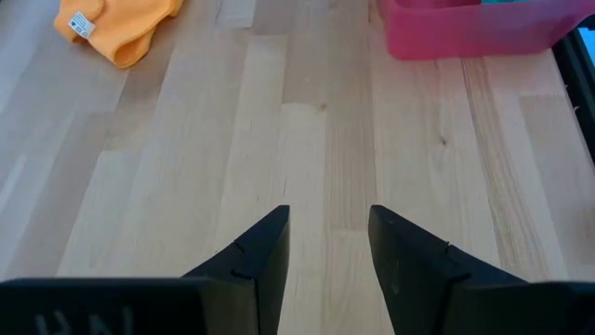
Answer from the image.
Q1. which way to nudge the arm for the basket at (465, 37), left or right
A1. Right.

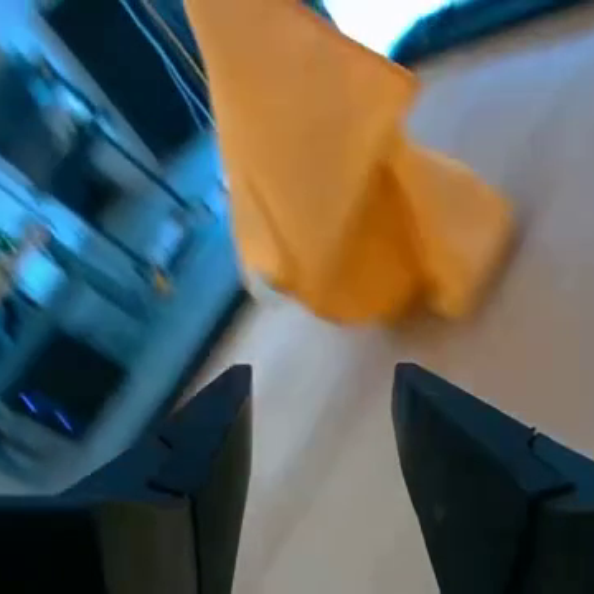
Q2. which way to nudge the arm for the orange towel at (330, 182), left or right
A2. Right.

